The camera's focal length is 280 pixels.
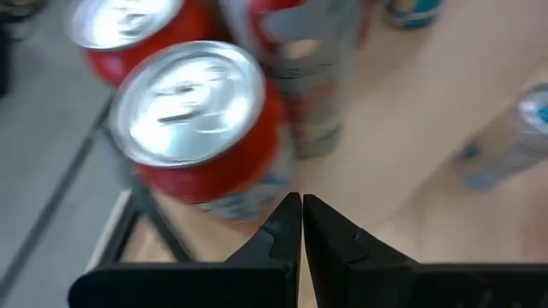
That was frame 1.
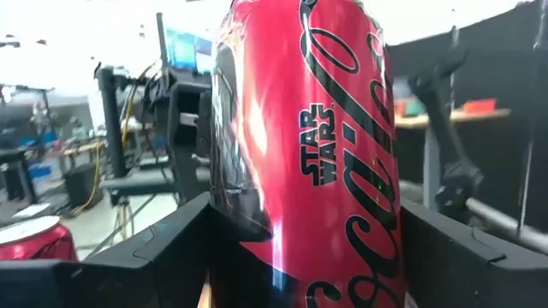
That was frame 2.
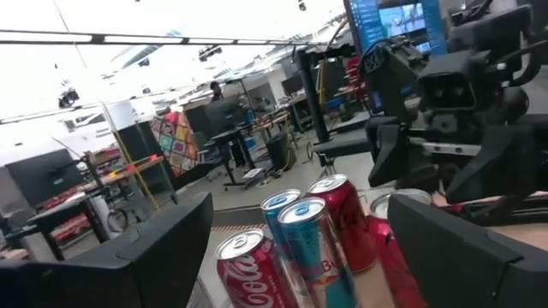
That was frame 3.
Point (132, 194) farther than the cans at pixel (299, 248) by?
3.573 meters.
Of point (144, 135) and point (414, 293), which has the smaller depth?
Point (414, 293).
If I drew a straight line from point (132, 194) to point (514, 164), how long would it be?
4.276 meters.
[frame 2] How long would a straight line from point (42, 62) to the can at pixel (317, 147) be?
5.040 meters.
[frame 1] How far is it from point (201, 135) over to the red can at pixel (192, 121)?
0.007 meters.
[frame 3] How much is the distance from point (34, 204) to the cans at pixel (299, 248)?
3.063 meters.
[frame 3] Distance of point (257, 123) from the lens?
4.915 meters.
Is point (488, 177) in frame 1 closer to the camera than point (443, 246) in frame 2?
No.
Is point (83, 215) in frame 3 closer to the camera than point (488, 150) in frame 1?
No.
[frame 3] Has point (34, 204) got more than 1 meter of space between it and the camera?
Yes.
